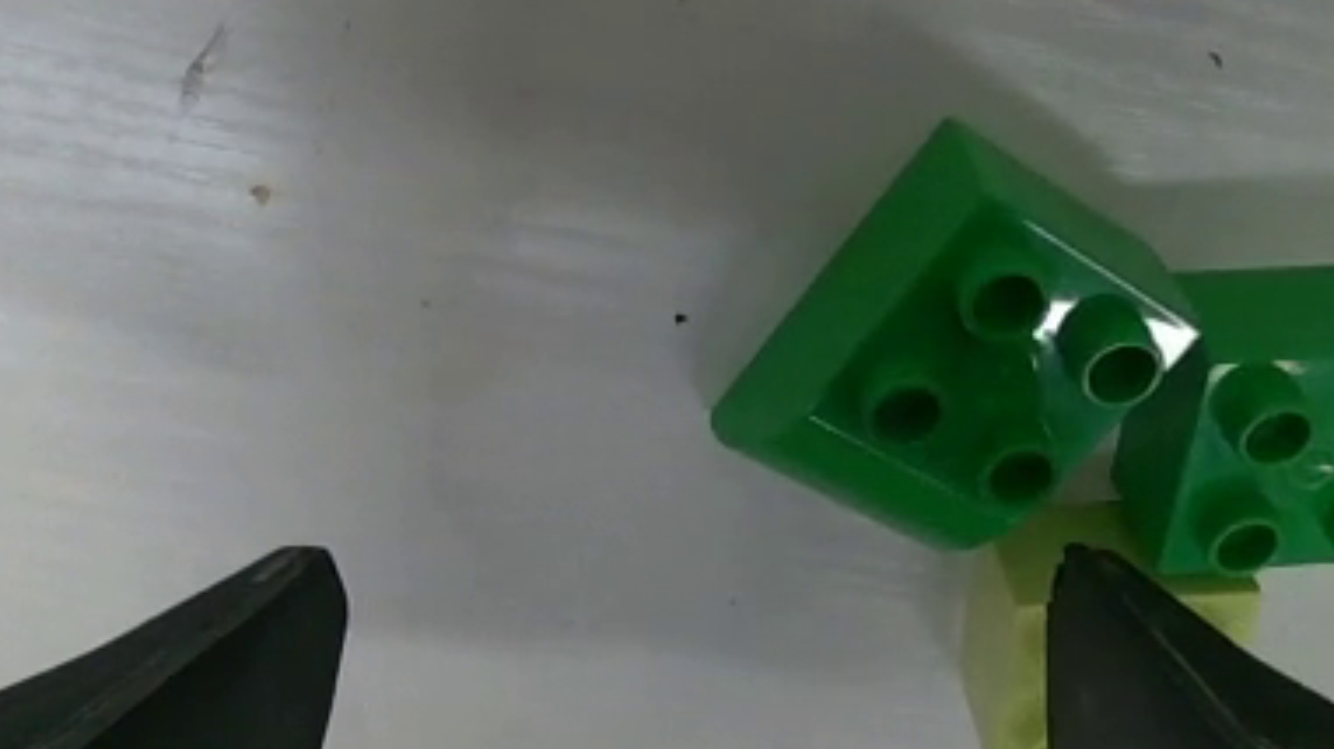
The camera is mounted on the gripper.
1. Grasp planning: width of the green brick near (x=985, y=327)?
3.5 cm, roughly.
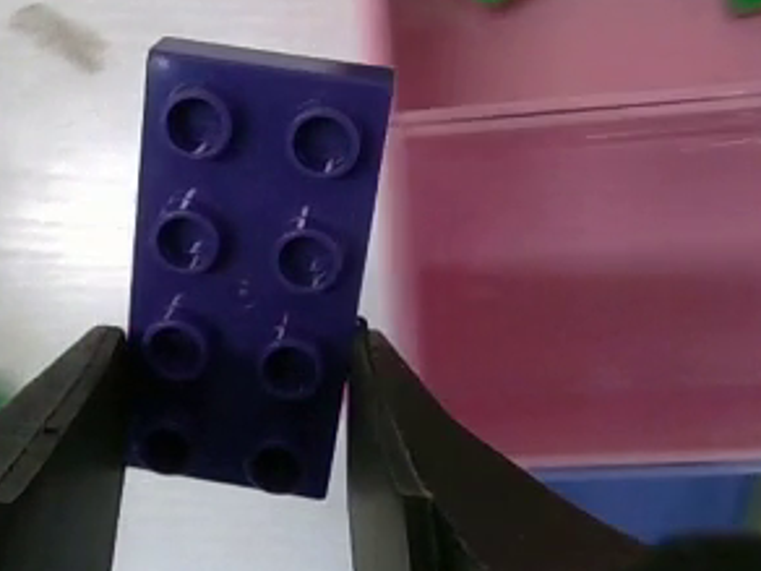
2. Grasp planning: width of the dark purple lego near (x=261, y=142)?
3.0 cm, roughly.
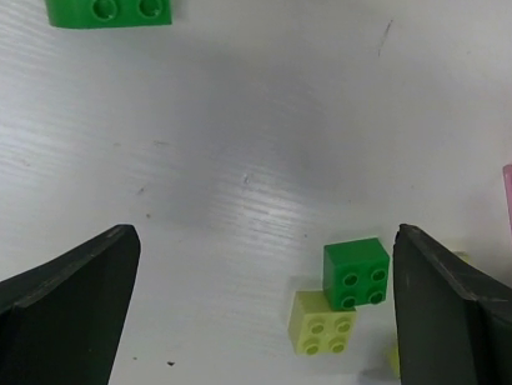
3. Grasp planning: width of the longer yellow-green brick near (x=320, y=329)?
3.7 cm, roughly.
